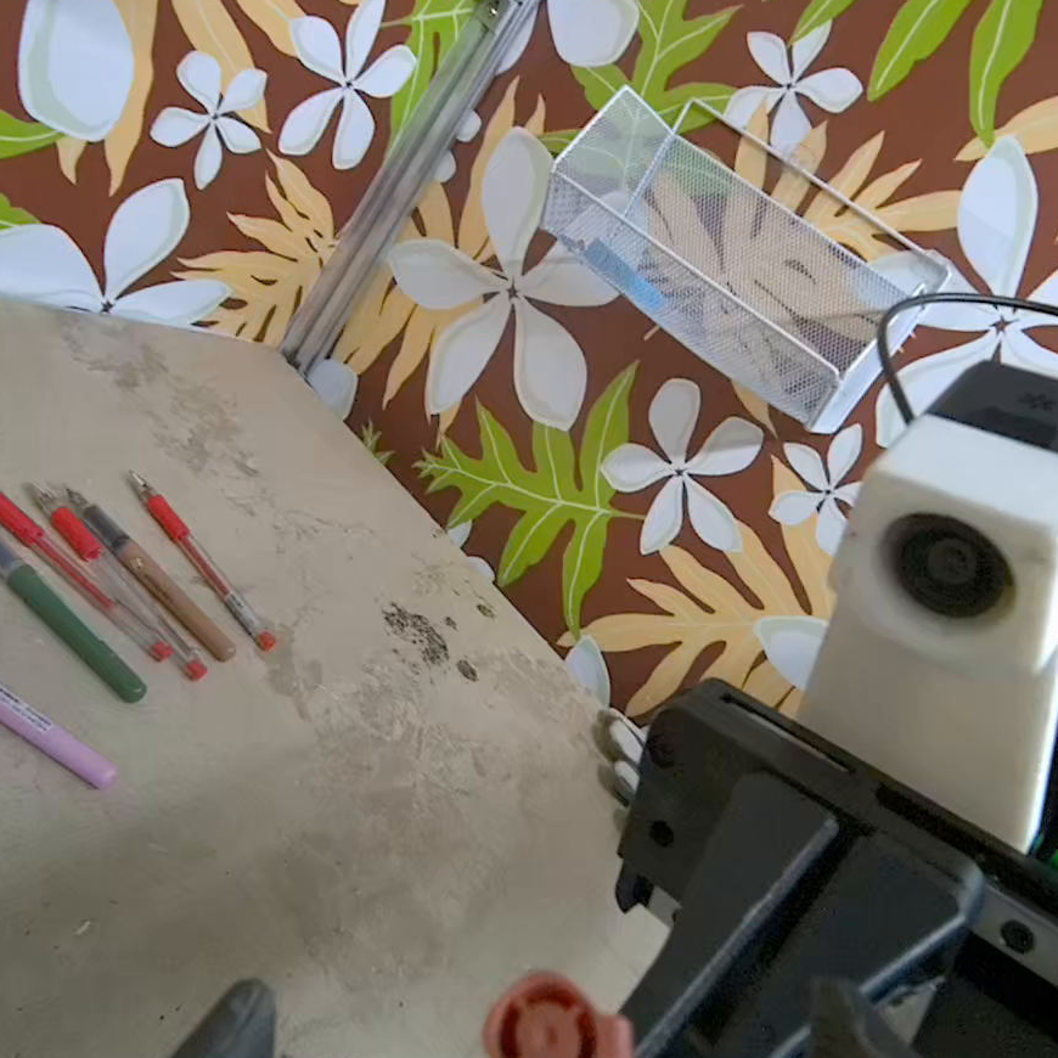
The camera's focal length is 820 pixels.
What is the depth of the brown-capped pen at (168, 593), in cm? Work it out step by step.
Real size ≈ 12.2 cm
Opposite edges: (67, 492), (231, 656)
Size in pixels = √((231 - 67)² + (656 - 492)²) = 232 px
Depth = focal length × real size / size in pixels = 820 × 12.2 / 232 = 43.1 cm
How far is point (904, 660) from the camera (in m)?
0.157
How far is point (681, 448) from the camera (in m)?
0.731
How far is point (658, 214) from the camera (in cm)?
71.4
